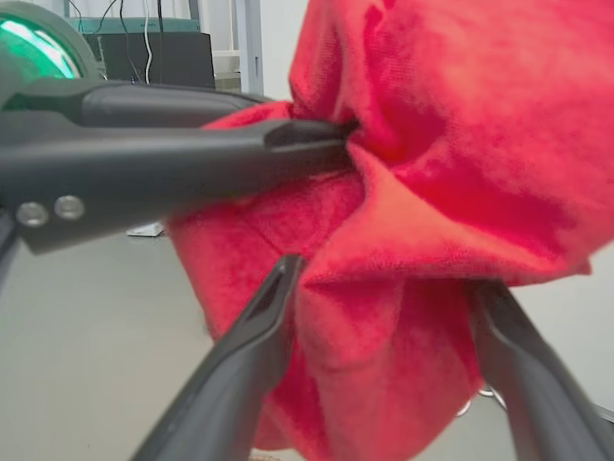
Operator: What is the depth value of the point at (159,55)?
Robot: Around 1684 mm.
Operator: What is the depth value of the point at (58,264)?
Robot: Around 1137 mm.
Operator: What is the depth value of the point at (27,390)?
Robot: Around 774 mm.
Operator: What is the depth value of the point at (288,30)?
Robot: Around 711 mm.
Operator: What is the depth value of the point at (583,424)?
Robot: Around 53 mm.
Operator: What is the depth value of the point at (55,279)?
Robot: Around 1077 mm.
